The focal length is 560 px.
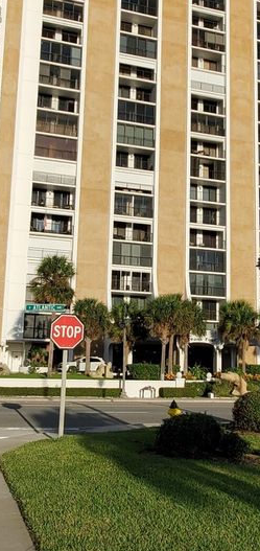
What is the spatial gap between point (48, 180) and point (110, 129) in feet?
28.3

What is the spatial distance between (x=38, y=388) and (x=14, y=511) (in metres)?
28.9

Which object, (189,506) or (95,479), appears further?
(95,479)

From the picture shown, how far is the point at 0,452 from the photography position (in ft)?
42.6

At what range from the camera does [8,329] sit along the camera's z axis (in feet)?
169

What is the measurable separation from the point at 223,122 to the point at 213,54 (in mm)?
8470

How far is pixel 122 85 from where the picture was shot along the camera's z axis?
6074 cm

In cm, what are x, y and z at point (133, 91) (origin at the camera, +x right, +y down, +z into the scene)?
(38, -2001, 6031)

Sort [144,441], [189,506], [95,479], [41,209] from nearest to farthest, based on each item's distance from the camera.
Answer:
[189,506]
[95,479]
[144,441]
[41,209]

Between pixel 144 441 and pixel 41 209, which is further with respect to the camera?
pixel 41 209

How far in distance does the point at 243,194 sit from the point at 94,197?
657 inches

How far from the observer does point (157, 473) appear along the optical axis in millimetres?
9423

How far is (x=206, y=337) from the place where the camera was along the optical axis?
187ft

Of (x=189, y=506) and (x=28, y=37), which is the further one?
(x=28, y=37)

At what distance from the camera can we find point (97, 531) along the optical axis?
20.1 feet

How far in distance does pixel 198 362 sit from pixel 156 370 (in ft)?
45.6

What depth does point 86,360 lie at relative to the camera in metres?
49.4

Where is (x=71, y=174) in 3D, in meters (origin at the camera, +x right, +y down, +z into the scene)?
(-5.79, -10.12, 55.75)

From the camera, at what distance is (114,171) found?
56.9 meters

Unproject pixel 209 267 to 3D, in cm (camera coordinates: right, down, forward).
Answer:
(840, -89, 5821)

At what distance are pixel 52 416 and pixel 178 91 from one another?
4670 cm

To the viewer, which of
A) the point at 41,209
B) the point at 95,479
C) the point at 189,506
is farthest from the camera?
the point at 41,209

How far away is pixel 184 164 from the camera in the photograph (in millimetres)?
58771
